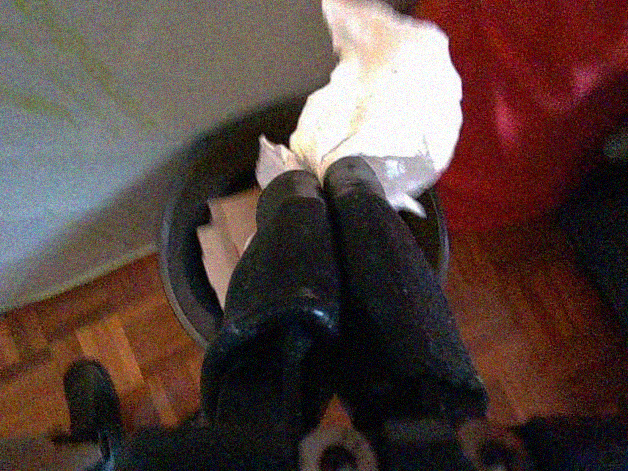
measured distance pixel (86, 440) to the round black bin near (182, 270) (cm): 40.1
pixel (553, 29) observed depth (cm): 22.9
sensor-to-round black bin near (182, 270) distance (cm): 40.5
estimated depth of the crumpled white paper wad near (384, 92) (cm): 11.3
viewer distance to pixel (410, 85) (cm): 11.5
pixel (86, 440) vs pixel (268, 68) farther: pixel (86, 440)
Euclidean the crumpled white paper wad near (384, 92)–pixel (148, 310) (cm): 64.2
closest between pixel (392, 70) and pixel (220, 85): pixel (392, 70)
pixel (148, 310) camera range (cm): 65.7
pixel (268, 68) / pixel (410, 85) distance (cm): 25.7
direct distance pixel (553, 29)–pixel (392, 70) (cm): 18.0
